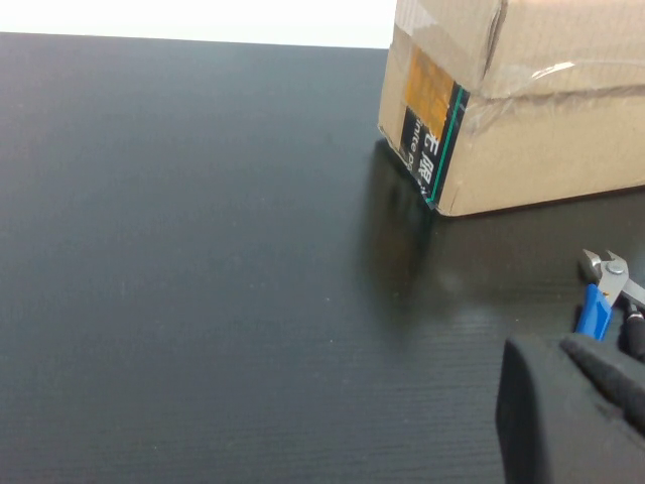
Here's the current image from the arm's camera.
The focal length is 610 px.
Measured point to point, the surface at (264, 460) and the surface at (208, 65) are 39.1 cm apart.
The surface at (208, 65) is at a depth of 54.4 cm.
Depth-wise, of the surface at (264, 460) and the surface at (622, 224), the nearer is the surface at (264, 460).
Measured from the camera, the surface at (323, 154) is 43.6 cm away.
As the crow flies, the surface at (622, 224) to the surface at (167, 159) is 30.0 cm.
Between the surface at (484, 76) and the surface at (167, 159), the one that lies farther from the camera is the surface at (167, 159).
In this image, the depth of the surface at (164, 194) is roughly 39.1 cm.
